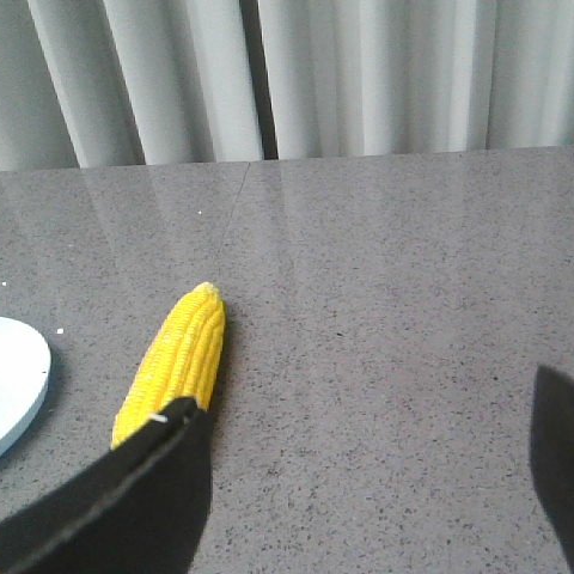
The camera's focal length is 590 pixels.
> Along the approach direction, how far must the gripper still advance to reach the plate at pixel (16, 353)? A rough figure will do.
around 12 in
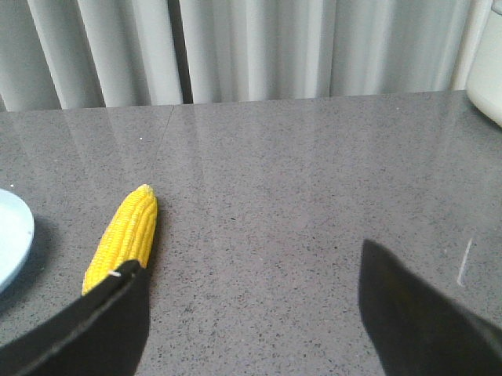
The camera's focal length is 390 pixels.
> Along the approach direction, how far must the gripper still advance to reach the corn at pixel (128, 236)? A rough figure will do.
around 9 in
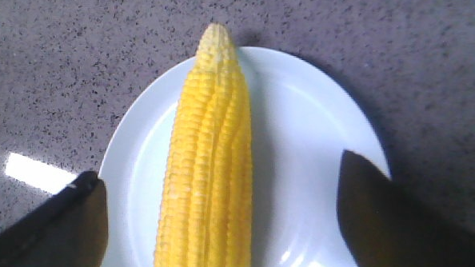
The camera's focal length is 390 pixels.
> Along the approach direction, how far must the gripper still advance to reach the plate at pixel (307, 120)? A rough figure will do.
around 4 in
